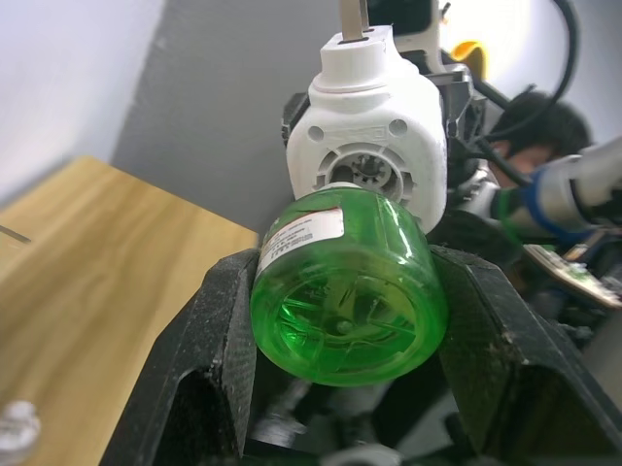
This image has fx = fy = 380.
The bottle @ x=345, y=283 or the heater @ x=366, y=146, farther from camera?
A: the heater
B: the bottle
A
What's the distance from my viewpoint to the point at x=280, y=319?
A: 4 cm
B: 9 cm
C: 16 cm
B
The point at x=389, y=282 or the point at x=190, y=216: which one is farther away from the camera?
A: the point at x=190, y=216
B: the point at x=389, y=282
A
Is the point at x=35, y=215 set back farther from the camera than the point at x=344, y=310?
A: No
B: Yes
B
